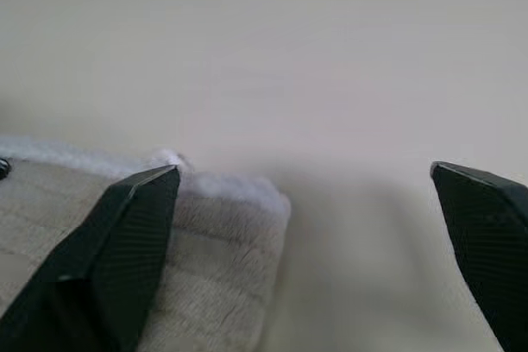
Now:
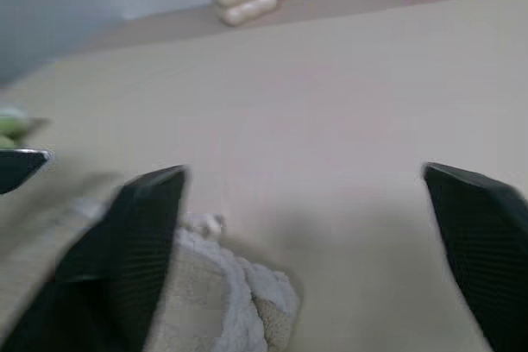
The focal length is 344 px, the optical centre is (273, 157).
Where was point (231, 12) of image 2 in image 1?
out of view
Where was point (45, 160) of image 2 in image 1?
out of view
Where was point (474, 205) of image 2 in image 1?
on the gripper
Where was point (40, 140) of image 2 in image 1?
out of view
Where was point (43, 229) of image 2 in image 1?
out of view
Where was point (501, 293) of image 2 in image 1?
on the gripper
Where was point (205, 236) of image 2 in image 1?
hidden
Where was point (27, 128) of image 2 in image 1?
out of view
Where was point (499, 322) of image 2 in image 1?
on the gripper
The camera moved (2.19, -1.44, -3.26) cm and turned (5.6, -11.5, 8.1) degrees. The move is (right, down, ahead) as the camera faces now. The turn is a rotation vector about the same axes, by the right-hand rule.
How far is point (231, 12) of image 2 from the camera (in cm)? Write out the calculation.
Match in image 1: out of view, so can't triangulate
Depth by eye ≈ 50.1 cm
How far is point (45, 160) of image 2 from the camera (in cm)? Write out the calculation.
Match in image 1: out of view, so can't triangulate
Depth by eye ≈ 20.9 cm
